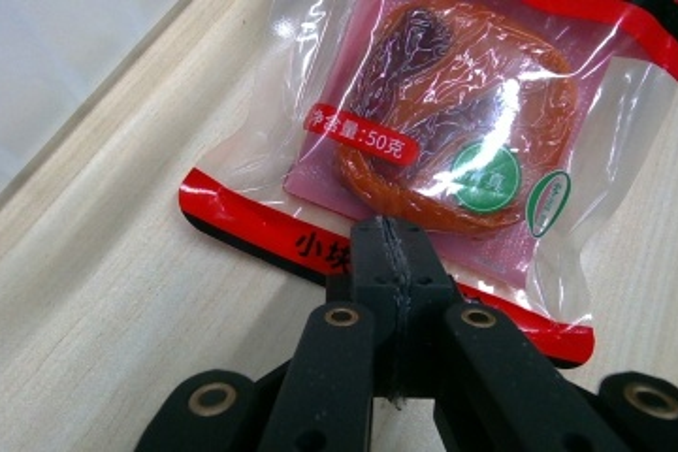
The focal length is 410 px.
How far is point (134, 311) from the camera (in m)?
0.10
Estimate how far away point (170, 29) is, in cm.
13.1
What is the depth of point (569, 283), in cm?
11.8
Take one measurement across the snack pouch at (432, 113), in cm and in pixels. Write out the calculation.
Real size ≈ 12.8 cm
Opposite edges: (261, 56), (631, 181)
Size in pixels = √((631 − 261)² + (181 − 56)²) = 391 px
